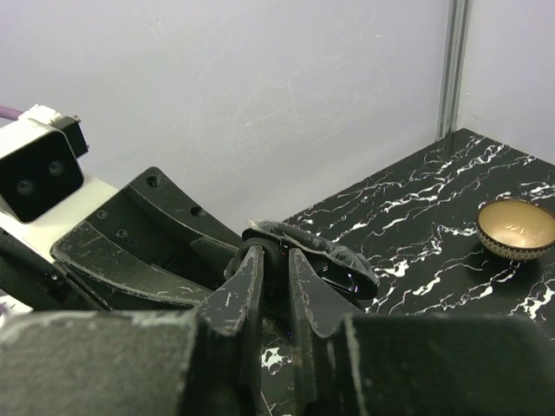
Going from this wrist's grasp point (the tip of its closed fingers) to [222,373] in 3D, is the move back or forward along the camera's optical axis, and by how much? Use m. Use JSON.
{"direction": "back", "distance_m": 0.096}

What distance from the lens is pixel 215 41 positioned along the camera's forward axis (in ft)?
1.73

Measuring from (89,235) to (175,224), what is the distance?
0.144 feet

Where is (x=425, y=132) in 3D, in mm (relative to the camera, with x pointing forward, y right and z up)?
(839, 358, 197)

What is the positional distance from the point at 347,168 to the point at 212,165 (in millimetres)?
318

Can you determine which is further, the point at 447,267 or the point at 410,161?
the point at 410,161

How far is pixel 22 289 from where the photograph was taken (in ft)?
0.75

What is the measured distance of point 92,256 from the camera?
6.62 inches

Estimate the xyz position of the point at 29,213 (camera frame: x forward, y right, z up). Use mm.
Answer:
(180, -135, -1)

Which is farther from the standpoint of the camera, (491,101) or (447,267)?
(491,101)

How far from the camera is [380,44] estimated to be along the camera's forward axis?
25.72 inches

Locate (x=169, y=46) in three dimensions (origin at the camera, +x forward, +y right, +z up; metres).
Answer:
(0.503, -0.166, 0.247)

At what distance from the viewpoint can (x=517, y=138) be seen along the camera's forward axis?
0.72 metres

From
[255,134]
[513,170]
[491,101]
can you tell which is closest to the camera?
[255,134]

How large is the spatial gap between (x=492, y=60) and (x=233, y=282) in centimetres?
80.9

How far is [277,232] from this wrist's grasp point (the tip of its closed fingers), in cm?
1.1

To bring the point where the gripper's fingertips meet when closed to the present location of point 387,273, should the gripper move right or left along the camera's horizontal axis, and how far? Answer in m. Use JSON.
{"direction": "right", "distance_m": 0.181}

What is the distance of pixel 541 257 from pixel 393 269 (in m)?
0.23

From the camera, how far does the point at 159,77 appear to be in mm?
520

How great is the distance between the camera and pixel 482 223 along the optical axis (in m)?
0.54

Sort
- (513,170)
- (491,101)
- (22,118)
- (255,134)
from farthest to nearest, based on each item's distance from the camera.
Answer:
(491,101)
(513,170)
(255,134)
(22,118)

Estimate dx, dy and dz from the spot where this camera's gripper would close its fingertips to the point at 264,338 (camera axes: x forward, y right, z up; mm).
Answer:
(4, -5, -38)

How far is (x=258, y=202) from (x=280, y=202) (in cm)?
5.3

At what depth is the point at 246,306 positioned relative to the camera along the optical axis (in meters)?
0.09

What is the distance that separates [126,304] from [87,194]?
75 mm

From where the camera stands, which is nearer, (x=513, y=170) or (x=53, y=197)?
(x=53, y=197)

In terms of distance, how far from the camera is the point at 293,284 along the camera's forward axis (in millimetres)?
107
